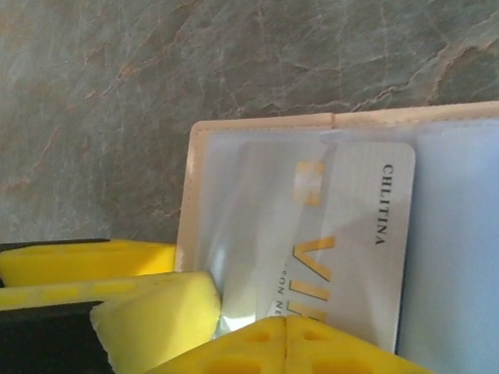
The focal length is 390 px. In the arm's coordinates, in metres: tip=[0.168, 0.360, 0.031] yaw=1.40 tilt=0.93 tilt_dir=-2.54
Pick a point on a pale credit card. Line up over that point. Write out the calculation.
Pale credit card: pixel (363, 241)
Going straight down, the gripper lands at: (330, 326)
Offset right in the picture ≈ 0.016 m
Offset up in the picture ≈ 0.022 m
Picture right, in the arm's axes = (cos(yaw), sin(yaw)) = (cos(1.40), sin(1.40)) = (0.170, 0.985)
Picture up, in the arm's axes = (-sin(yaw), cos(yaw)) = (-0.985, 0.170)
Move = offset right × picture right + offset up × picture up = 0.016 × (0.170, 0.985) + 0.022 × (-0.985, 0.170) = (-0.019, 0.019) m
Goal = tip + move = (0.168, 0.360) + (-0.019, 0.019) = (0.149, 0.379) m
Length of the move = √((-0.019)² + 0.019²) = 0.027 m
Lined up to begin with (within 0.02 m)? 0.027 ≥ 0.02, so no
